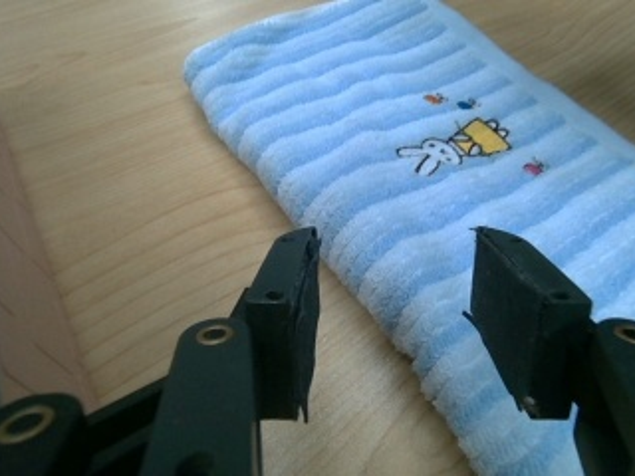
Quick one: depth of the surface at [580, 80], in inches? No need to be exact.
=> 9 inches.
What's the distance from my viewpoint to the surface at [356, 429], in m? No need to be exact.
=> 0.13 meters.
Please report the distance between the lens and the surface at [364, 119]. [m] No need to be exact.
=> 0.19 meters.
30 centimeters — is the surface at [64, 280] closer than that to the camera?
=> Yes.
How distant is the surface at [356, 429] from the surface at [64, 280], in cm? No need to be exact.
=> 12 centimeters.
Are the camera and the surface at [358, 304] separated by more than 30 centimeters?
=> No.
